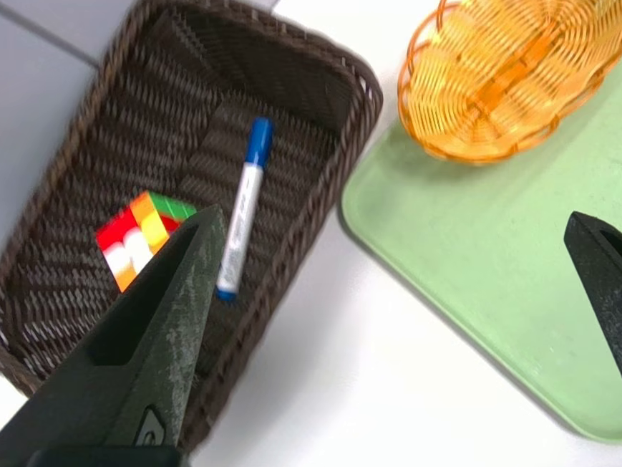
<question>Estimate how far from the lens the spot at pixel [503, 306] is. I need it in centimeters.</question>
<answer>31.5 centimeters.</answer>
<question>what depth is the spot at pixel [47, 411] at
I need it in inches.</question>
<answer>2.8 inches.</answer>
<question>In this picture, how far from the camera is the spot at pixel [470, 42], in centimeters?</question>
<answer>32.3 centimeters.</answer>
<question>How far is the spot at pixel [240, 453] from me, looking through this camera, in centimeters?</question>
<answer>37.5 centimeters.</answer>
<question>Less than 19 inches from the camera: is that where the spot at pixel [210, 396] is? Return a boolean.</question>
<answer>True</answer>
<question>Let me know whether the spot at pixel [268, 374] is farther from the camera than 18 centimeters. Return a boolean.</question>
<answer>True</answer>
